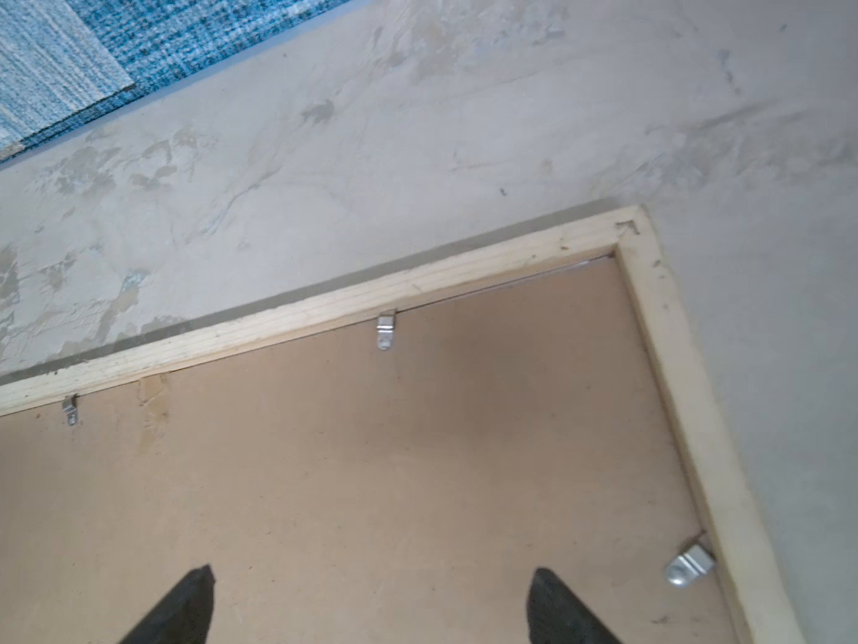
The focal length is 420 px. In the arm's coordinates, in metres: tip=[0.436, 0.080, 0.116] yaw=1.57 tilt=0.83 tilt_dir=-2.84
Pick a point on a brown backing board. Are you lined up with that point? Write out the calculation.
Brown backing board: at (373, 486)
Spot straight below the gripper: (433, 554)
Offset right in the picture ≈ -0.027 m
Offset up in the picture ≈ 0.028 m
Picture right, in the arm's axes = (cos(yaw), sin(yaw)) = (cos(1.57), sin(1.57)) = (0.001, 1.000)
Picture up, in the arm's axes = (-sin(yaw), cos(yaw)) = (-1.000, 0.001)
Move = offset right · picture right + offset up · picture up = -0.027 · (0.001, 1.000) + 0.028 · (-1.000, 0.001) = (-0.028, -0.027) m
Target = tip + move = (0.436, 0.080) + (-0.028, -0.027) = (0.408, 0.053) m
Length of the move = √((-0.028)² + (-0.027)²) = 0.039 m
Lined up (within 0.02 m)? 0.039 ≥ 0.02, so no
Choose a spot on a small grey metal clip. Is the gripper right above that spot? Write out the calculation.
Small grey metal clip: at (692, 563)
Spot straight below the gripper: (433, 554)
Offset right in the picture ≈ 0.099 m
Offset up in the picture ≈ -0.001 m
Picture right, in the arm's axes = (cos(yaw), sin(yaw)) = (cos(1.57), sin(1.57)) = (0.001, 1.000)
Picture up, in the arm's axes = (-sin(yaw), cos(yaw)) = (-1.000, 0.001)
Move = offset right · picture right + offset up · picture up = 0.099 · (0.001, 1.000) + (-0.001) · (-1.000, 0.001) = (0.001, 0.099) m
Target = tip + move = (0.436, 0.080) + (0.001, 0.099) = (0.437, 0.179) m
Length of the move = √(0.001² + 0.099²) = 0.099 m
Lined up (within 0.02 m)? 0.099 ≥ 0.02, so no
